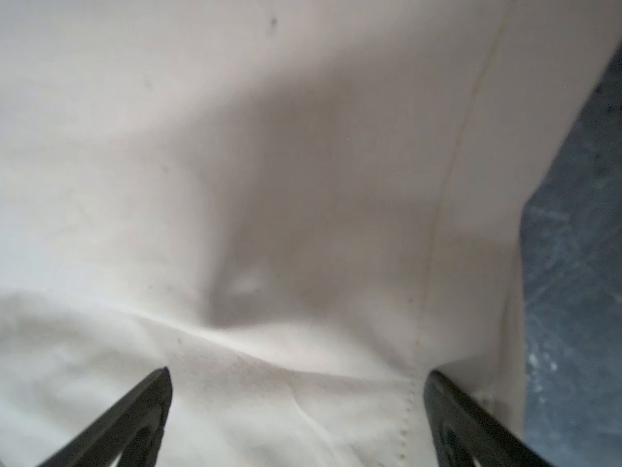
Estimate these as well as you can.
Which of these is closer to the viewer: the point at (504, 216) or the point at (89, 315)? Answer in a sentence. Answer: It's the point at (504, 216).
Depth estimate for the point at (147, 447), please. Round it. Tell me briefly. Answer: Around 8 cm.
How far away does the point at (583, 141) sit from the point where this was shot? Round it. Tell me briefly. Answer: Approximately 7 cm.
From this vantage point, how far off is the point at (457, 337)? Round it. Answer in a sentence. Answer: That's 9 cm.
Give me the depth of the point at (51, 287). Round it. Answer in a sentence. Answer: I'd estimate 12 cm.
